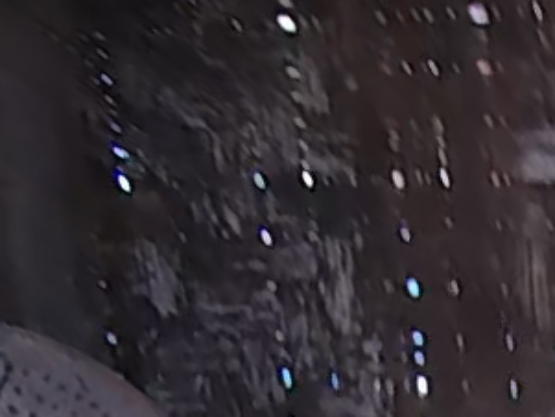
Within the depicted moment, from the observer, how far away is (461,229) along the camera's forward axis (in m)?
0.707

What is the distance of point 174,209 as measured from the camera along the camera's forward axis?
75.2cm

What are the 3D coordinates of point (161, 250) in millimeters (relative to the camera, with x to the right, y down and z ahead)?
(-78, 28, 762)

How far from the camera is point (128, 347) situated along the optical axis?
792 mm

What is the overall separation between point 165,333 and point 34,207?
17.9cm

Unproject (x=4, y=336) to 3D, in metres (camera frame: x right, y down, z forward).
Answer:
(-0.141, 0.066, 0.586)

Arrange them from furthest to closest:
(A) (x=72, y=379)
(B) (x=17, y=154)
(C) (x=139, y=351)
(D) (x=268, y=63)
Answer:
(C) (x=139, y=351) > (D) (x=268, y=63) > (B) (x=17, y=154) > (A) (x=72, y=379)

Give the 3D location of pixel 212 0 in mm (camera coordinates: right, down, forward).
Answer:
(-41, -132, 718)

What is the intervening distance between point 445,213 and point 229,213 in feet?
0.463

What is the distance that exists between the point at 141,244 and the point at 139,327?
0.212 ft

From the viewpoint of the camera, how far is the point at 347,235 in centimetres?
73.5

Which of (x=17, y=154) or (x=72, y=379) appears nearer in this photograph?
(x=72, y=379)

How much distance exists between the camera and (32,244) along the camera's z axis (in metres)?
0.652

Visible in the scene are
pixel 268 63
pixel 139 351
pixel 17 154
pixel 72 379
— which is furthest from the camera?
pixel 139 351

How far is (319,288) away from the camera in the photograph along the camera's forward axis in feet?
2.450

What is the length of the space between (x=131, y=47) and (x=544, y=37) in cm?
26.4

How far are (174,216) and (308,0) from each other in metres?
0.169

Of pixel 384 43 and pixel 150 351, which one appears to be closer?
pixel 384 43

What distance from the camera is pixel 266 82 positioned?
2.349 ft

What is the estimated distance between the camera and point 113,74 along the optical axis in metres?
0.744

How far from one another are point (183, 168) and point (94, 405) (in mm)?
207

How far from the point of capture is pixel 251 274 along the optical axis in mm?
747

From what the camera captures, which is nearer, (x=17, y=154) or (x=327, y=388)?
(x=17, y=154)
